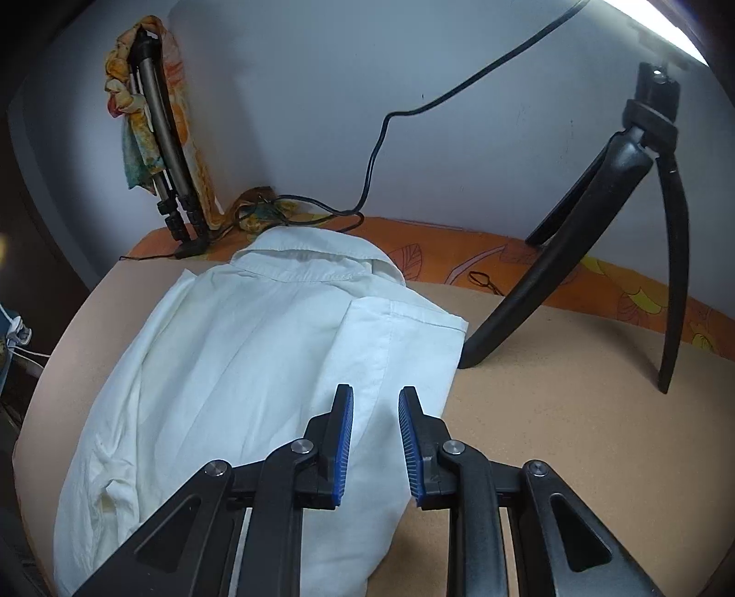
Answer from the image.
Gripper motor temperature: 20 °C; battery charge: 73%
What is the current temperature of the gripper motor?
The gripper motor temperature is 20 °C.

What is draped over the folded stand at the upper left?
A colourful patterned cloth

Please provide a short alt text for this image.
A robotic gripper is positioned over a partly folded white shirt on a brown table.

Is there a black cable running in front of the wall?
Yes, there is.

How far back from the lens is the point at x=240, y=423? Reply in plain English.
Close to 5.2 inches.

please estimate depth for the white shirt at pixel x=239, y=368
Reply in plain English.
The depth is 6.1 inches.

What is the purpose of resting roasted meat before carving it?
Resting allows the juices to redistribute, so that the meat remains moist when carved.

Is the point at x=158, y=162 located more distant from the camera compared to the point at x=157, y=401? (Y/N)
Y

